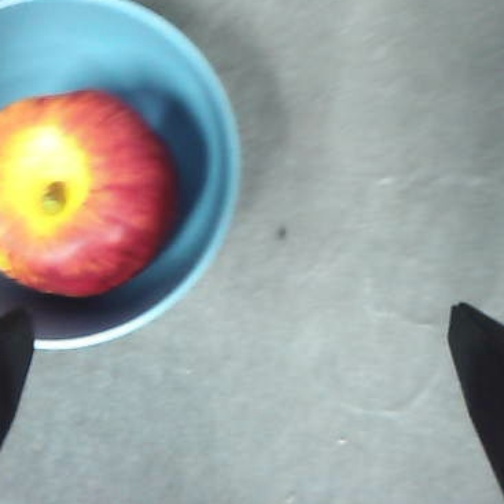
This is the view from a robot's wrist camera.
(1) I want to know the distance between the gripper fingertips and the apple @ (67, 179). Measure in cm. Answer in JSON.
Solution: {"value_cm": 9.8}
(2) sideways move needed to align with the bowl @ (58, 40)? Measure in cm. Answer in JSON. Use signs: + is left.
Solution: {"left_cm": 7.1}
(3) How far does the bowl @ (58, 40) lie from the point of view of this shot? Measure in cm. Answer in JSON.
Solution: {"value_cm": 23.9}
